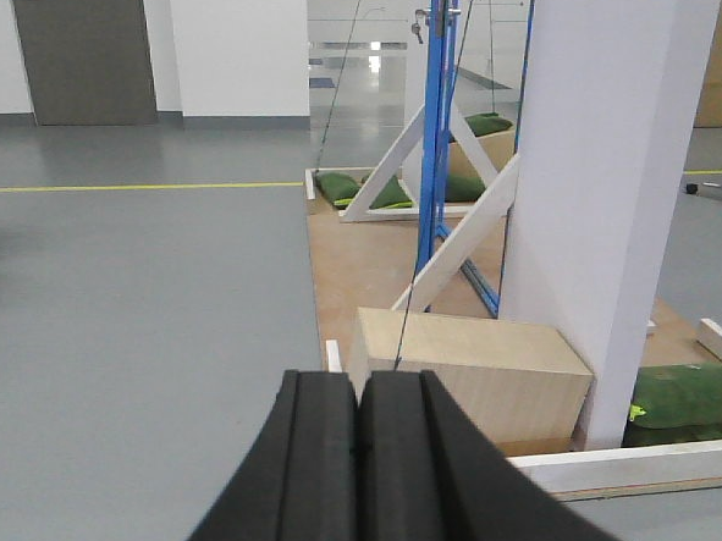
<question>Ranking the spot at pixel (434, 130) and the broad white panel at pixel (602, 203) by distance from the camera, which comes out farther?</question>
<answer>The spot at pixel (434, 130).</answer>
<question>From where this photo was taken, how far away is the white slanted brace at pixel (456, 246)? I need it in m. Roughly is fine.</question>
<answer>1.8 m.</answer>
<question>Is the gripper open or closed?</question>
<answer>Closed, or very nearly</answer>
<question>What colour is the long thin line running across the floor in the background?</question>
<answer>The line is yellow.</answer>
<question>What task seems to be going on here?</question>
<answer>No clear task; nothing is being handled</answer>
<question>Distance of the broad white panel at pixel (602, 203) relative to the white slanted brace at pixel (456, 246)? I need it in m. Roughly is fine.</question>
<answer>0.6 m.</answer>
<question>Say which is nearer to the lens: the spot at pixel (434, 1) or the spot at pixel (45, 217).</question>
<answer>The spot at pixel (434, 1).</answer>
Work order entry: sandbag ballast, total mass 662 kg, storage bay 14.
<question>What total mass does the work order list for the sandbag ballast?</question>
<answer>662 kg</answer>
